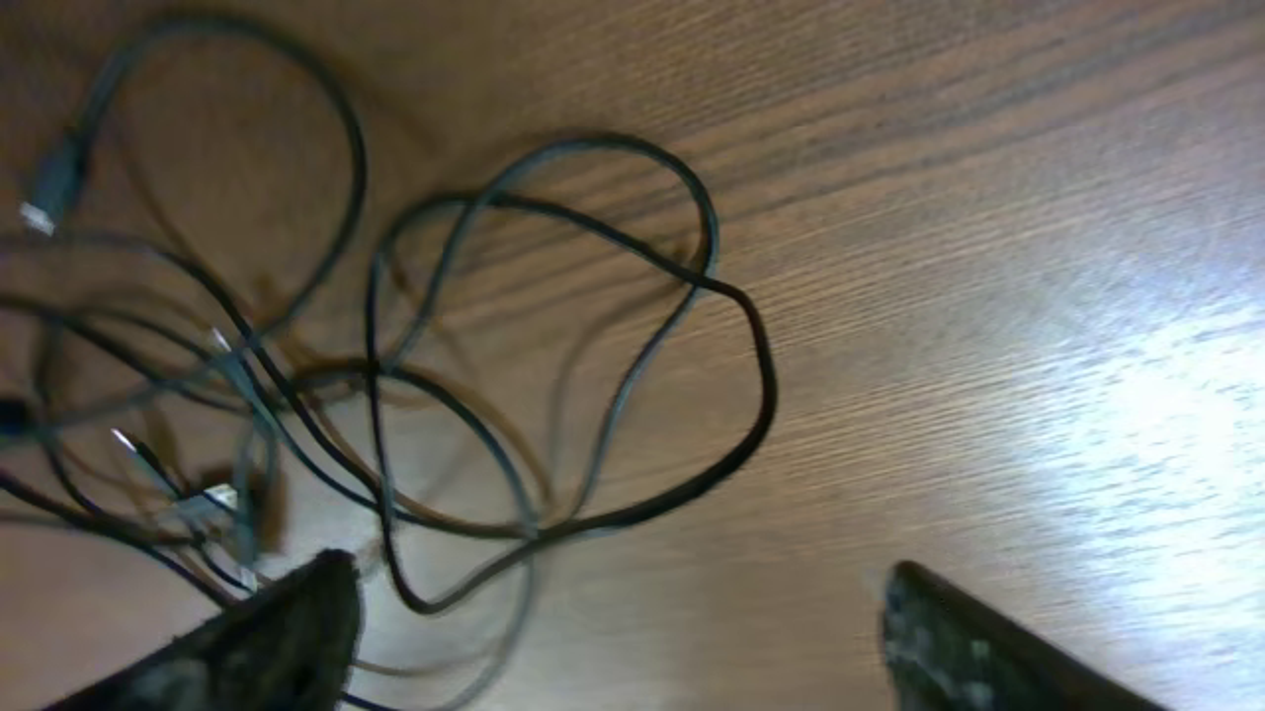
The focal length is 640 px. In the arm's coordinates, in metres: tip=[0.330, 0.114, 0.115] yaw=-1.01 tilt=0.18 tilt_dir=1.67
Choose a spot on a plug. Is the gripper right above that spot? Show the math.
Plug: pixel (64, 168)
Spot straight below the gripper: (691, 332)
Error right in the picture ≈ -0.226 m
Error up in the picture ≈ 0.051 m
Picture right, in the arm's axes = (cos(yaw), sin(yaw)) = (cos(-1.01), sin(-1.01)) = (0.532, -0.847)
Picture up, in the arm's axes = (-sin(yaw), cos(yaw)) = (0.847, 0.532)
Move = error right × picture right + error up × picture up = -0.226 × (0.532, -0.847) + 0.051 × (0.847, 0.532) = (-0.077, 0.219) m
Goal = tip + move = (0.330, 0.114) + (-0.077, 0.219) = (0.253, 0.333) m
Distance to move = √((-0.077)² + 0.219²) = 0.232 m
Lined up (within 0.02 m)? 0.232 ≥ 0.02, so no
